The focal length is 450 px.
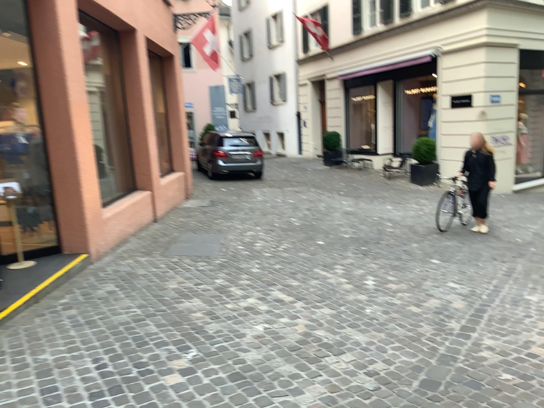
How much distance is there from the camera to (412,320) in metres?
3.52

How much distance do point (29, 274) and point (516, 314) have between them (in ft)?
14.0

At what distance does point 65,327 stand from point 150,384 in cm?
109

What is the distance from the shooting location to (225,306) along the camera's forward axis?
3.72 meters

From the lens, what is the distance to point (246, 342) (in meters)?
3.04

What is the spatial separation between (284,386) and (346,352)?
2.03ft

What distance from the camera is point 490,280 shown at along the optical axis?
4.61 m

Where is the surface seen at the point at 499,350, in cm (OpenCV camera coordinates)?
(155, 98, 300)

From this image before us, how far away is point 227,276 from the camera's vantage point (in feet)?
15.0

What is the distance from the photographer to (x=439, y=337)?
126 inches

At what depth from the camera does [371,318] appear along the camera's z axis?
3.54m

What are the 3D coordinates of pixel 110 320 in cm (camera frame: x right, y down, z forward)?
(-117, 87, 335)

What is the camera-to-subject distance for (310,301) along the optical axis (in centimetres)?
388

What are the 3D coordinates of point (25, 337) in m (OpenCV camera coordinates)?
(-1.62, 0.90, 3.01)

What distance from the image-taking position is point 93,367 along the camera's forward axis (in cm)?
265
